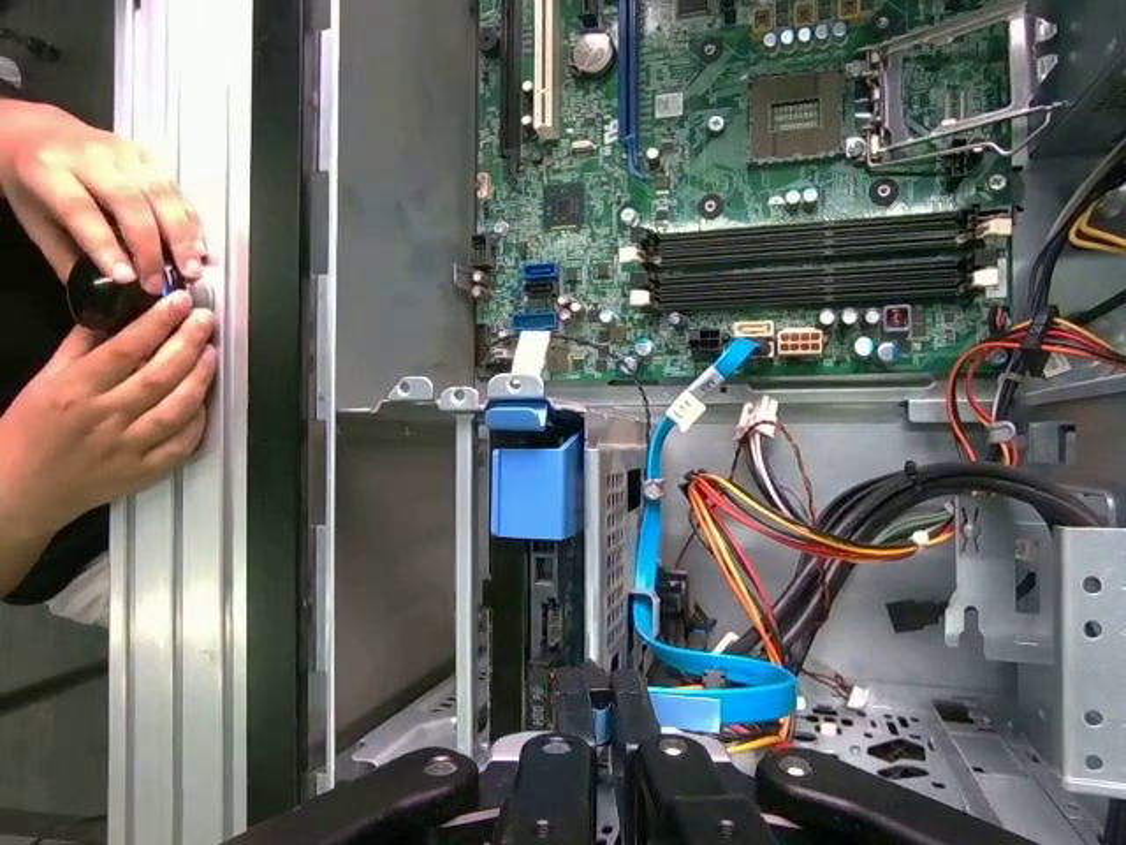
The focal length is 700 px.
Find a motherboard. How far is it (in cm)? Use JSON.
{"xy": [701, 176], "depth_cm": 32.6}
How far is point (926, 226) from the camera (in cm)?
29.2
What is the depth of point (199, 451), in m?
0.435
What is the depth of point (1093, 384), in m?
0.204
